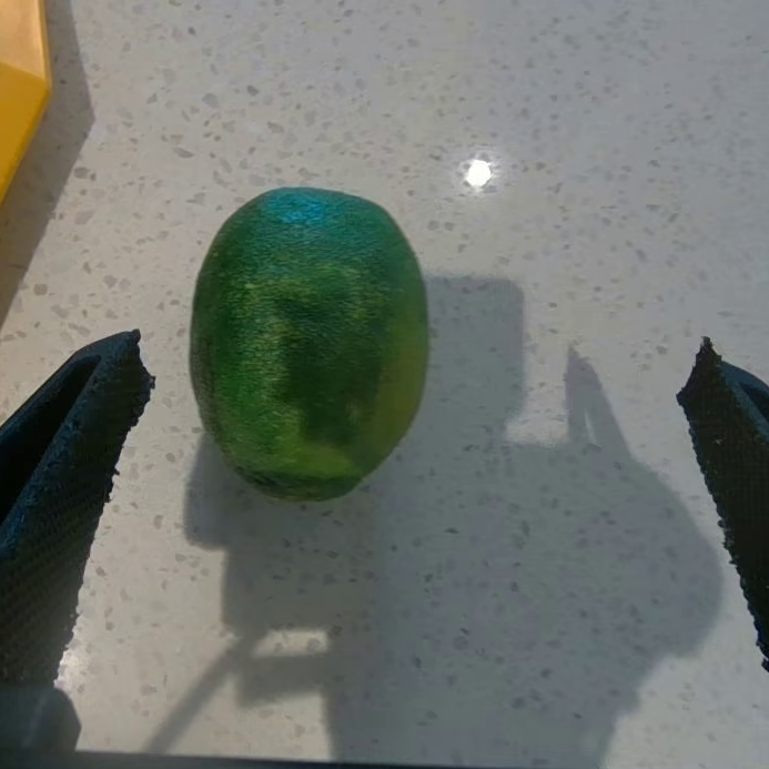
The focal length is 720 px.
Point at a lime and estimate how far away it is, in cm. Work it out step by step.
Pixel: (307, 343)
Endpoints: (309, 188), (309, 501)
Apparent size = 501 - 188 = 313 px
Real size ≈ 8.1 cm
Distance from the camera = focal length * real size / apparent size = 720 * 8.1 / 313 = 18.6 cm
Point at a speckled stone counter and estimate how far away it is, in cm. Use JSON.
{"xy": [633, 168], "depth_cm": 26.3}
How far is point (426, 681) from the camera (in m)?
0.224
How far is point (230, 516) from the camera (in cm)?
21.8
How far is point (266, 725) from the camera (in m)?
0.212
